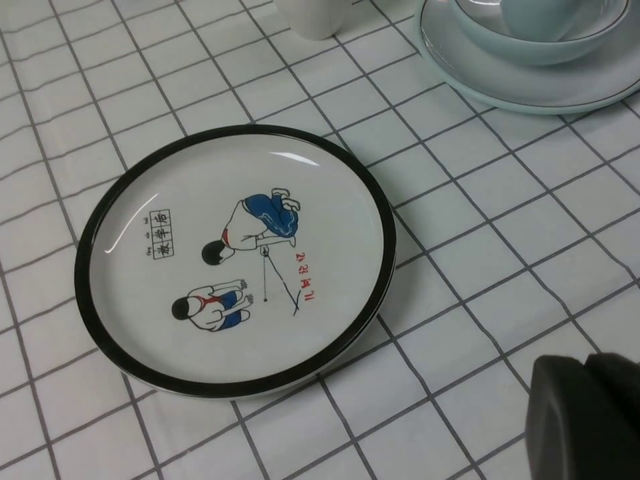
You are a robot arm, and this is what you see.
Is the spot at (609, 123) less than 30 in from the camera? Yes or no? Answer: Yes.
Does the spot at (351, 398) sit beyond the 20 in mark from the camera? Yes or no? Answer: No.
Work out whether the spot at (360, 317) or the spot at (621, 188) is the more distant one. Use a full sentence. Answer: Seen from the camera, of the spot at (360, 317) and the spot at (621, 188) the further one is the spot at (621, 188).
